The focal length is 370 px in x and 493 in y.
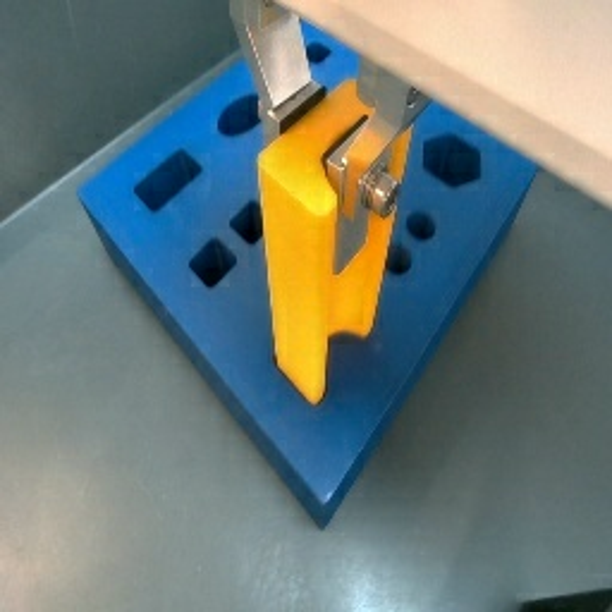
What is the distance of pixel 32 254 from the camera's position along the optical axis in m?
0.298

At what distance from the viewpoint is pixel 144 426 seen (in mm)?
234

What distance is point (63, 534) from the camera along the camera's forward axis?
0.686 feet

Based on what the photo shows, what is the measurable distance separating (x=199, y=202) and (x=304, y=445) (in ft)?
0.462

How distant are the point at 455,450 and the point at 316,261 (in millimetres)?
152

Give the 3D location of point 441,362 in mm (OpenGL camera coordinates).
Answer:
(94, -28, -247)

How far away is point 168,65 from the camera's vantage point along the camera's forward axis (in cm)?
36.7

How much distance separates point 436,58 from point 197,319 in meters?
0.166

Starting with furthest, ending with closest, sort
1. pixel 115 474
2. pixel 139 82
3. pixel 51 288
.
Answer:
pixel 139 82
pixel 51 288
pixel 115 474

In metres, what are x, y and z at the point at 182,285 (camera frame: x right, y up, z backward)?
(-0.068, 0.009, -0.217)

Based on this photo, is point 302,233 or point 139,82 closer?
point 302,233

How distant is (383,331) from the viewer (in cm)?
20.1

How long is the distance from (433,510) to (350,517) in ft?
0.155

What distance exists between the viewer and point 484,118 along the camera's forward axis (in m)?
0.068

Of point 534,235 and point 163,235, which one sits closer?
point 163,235

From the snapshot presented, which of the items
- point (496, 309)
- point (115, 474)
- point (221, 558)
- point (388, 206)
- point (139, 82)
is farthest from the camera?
point (139, 82)

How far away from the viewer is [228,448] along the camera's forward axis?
0.745 feet

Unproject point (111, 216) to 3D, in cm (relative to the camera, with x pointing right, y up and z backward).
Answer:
(-12.3, 4.4, -24.3)

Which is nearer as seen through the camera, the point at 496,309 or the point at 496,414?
the point at 496,414

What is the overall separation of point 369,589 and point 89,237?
0.281 meters

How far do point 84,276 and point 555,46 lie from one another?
1.012ft

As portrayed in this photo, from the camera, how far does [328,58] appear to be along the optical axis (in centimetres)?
31.3

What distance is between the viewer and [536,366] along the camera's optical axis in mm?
243
